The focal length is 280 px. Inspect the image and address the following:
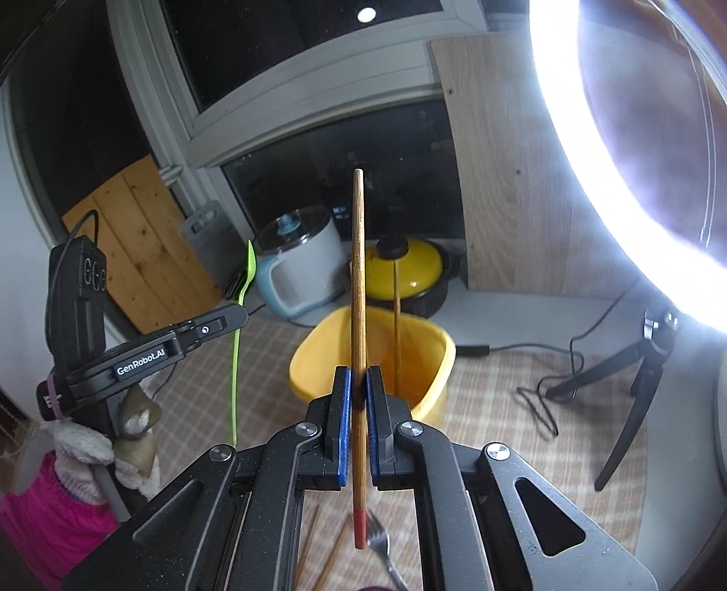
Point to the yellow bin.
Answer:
(436, 364)

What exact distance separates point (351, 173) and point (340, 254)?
0.178 meters

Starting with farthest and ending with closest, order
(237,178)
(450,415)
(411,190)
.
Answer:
(237,178) → (411,190) → (450,415)

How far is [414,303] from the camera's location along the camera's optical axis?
39.8 cm

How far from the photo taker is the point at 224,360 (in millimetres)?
518

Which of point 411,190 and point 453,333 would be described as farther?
point 411,190

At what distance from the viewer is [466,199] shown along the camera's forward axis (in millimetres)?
379

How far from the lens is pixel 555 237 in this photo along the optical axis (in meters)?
0.342

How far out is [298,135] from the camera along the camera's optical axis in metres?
0.511

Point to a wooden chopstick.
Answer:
(358, 273)

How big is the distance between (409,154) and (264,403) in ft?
1.666

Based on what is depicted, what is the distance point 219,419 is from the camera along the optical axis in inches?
16.10

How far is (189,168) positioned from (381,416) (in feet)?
2.552

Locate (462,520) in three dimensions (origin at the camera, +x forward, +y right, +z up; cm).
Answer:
(4.3, 2.2, -4.6)

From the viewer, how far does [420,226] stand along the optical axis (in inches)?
22.31

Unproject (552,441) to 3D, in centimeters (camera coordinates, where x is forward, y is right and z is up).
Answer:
(24.2, 22.9, -16.3)

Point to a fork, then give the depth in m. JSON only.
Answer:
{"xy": [380, 543], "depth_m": 0.220}

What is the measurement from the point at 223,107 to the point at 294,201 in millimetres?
294

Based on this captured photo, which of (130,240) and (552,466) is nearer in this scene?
(552,466)

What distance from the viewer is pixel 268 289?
0.470m
